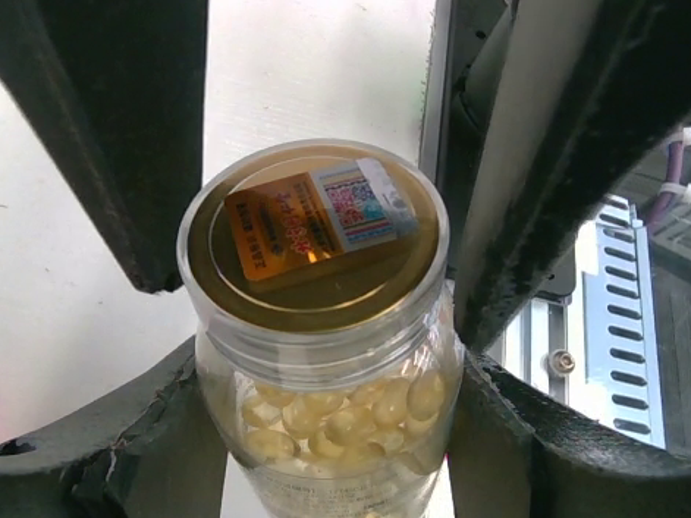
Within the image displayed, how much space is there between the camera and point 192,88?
84 millimetres

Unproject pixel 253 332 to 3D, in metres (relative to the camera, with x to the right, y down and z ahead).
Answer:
(-0.012, 0.010, 0.075)

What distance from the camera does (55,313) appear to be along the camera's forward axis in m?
0.21

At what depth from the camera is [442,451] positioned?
0.12m

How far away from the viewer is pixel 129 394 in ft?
0.32

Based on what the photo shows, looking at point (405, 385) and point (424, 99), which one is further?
point (424, 99)

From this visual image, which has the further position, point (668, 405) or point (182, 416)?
point (668, 405)

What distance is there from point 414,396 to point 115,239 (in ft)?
0.18

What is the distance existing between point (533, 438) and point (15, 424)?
18.2 centimetres

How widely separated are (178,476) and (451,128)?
23.7 cm

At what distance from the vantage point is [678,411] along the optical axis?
0.26 m

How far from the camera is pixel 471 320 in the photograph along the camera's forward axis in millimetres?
80

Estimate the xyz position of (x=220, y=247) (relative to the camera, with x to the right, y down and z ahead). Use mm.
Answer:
(-18, -2, 82)

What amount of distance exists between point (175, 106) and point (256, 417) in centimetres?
5.1

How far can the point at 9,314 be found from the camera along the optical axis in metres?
0.21

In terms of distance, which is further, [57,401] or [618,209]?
[618,209]

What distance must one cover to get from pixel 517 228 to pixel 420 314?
0.079 ft

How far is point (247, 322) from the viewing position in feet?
0.24

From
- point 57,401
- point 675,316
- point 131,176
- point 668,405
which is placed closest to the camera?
point 131,176

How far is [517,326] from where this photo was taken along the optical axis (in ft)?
0.85

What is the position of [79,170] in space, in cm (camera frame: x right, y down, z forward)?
(-3.0, -1.0, 6.6)

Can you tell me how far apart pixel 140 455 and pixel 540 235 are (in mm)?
58

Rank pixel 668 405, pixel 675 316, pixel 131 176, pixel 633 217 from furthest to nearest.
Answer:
pixel 633 217 → pixel 675 316 → pixel 668 405 → pixel 131 176
